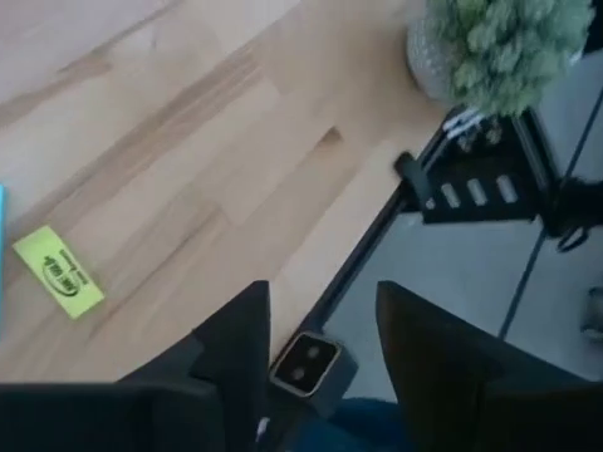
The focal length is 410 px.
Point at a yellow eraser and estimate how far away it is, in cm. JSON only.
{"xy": [40, 246], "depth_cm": 21.0}
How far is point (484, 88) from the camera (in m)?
0.34
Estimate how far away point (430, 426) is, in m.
0.08
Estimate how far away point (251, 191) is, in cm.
29.5
